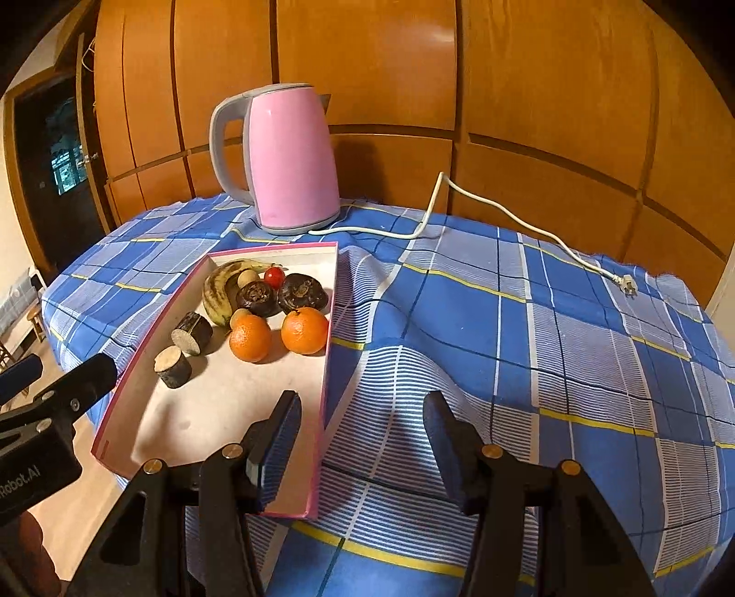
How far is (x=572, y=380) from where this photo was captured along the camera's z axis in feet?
0.698

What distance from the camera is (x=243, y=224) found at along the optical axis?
0.433 meters

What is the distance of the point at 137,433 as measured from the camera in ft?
0.553

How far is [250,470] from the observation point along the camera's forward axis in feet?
0.225

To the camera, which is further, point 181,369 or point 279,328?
point 279,328

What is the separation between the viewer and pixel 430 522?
0.135 metres

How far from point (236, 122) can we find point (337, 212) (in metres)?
0.407

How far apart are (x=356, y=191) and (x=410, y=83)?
249 millimetres

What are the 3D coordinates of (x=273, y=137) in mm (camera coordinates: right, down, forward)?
(-123, -255, 318)

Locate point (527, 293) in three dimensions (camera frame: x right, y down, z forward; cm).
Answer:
(20.6, -3.4, 30.8)

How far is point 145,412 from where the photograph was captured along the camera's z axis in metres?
0.185

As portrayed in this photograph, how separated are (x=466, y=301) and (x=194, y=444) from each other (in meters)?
0.294

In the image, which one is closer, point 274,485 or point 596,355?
point 274,485

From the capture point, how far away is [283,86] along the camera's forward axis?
0.279 meters

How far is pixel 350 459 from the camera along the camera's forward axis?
6.68 inches

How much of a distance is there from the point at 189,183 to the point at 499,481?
95.8cm

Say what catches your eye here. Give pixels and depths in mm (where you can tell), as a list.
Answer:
- shallow pink-rimmed tray (323, 352)
- pink electric kettle (294, 161): 346 mm
- loose plug (627, 285)

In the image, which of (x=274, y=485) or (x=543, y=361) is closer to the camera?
(x=274, y=485)
